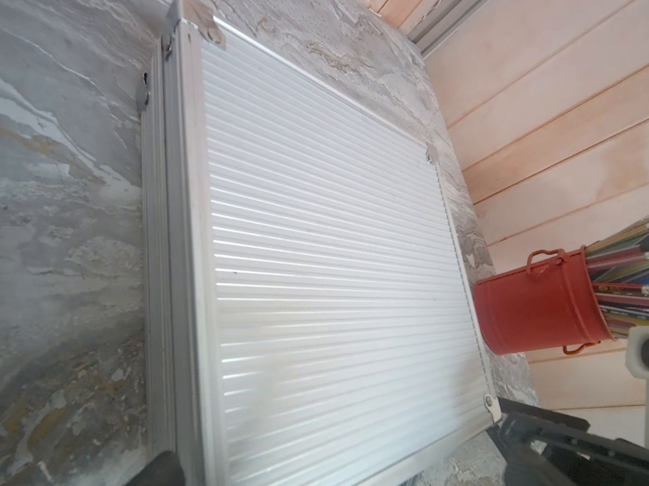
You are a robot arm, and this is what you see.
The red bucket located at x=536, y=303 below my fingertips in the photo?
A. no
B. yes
A.
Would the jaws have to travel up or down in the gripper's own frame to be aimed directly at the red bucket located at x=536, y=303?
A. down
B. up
A.
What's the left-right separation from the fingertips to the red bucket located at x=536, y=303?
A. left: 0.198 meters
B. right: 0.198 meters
B.
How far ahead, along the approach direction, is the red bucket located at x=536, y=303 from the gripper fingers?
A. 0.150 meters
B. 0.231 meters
B.
